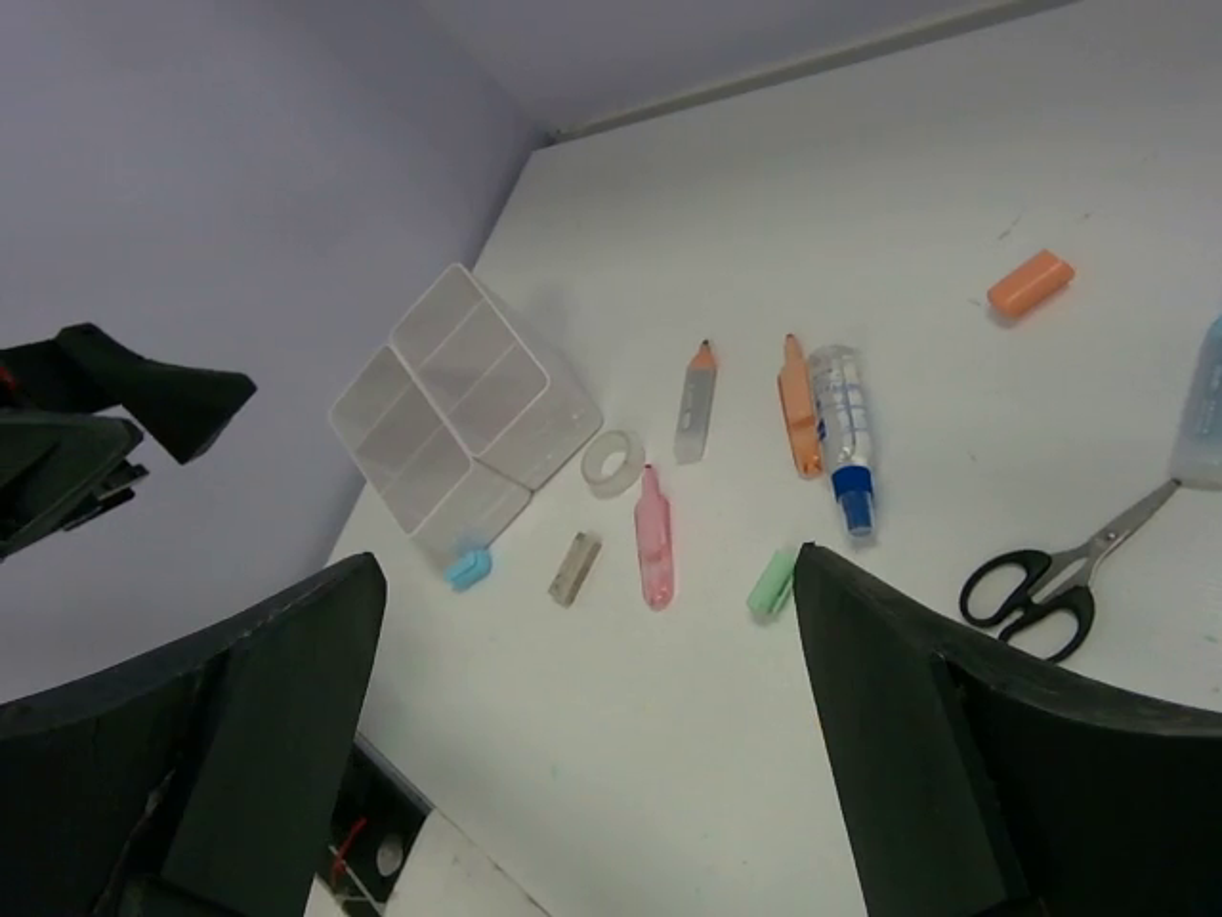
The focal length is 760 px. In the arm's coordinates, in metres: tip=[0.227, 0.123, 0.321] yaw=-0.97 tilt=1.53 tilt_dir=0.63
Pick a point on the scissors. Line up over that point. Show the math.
Scissors: at (1060, 570)
Where the gripper would land: (1025, 816)
Offset right in the picture: about 0.051 m
Offset up in the picture: about 0.104 m
Picture right, in the arm's axes = (cos(yaw), sin(yaw)) = (cos(-0.97), sin(-0.97)) = (0.565, -0.825)
Picture up, in the arm's axes = (-sin(yaw), cos(yaw)) = (0.825, 0.565)
Move = offset right * picture right + offset up * picture up = 0.051 * (0.565, -0.825) + 0.104 * (0.825, 0.565) = (0.115, 0.017) m
Goal = tip + move = (0.227, 0.123) + (0.115, 0.017) = (0.342, 0.140) m
Length of the move = sqrt(0.115^2 + 0.017^2) = 0.116 m
Lined up already (within 0.02 m)? 0.116 >= 0.02, so no
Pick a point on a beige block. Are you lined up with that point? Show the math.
Beige block: at (573, 568)
Where the gripper would land: (1025, 816)
Offset right in the picture: about -0.268 m
Offset up in the picture: about 0.218 m
Picture right, in the arm's axes = (cos(yaw), sin(yaw)) = (cos(-0.97), sin(-0.97)) = (0.565, -0.825)
Picture up, in the arm's axes = (-sin(yaw), cos(yaw)) = (0.825, 0.565)
Move = offset right * picture right + offset up * picture up = -0.268 * (0.565, -0.825) + 0.218 * (0.825, 0.565) = (0.028, 0.344) m
Goal = tip + move = (0.227, 0.123) + (0.028, 0.344) = (0.255, 0.467) m
Length of the move = sqrt(0.028^2 + 0.344^2) = 0.345 m
Lined up (within 0.02 m)? 0.345 >= 0.02, so no
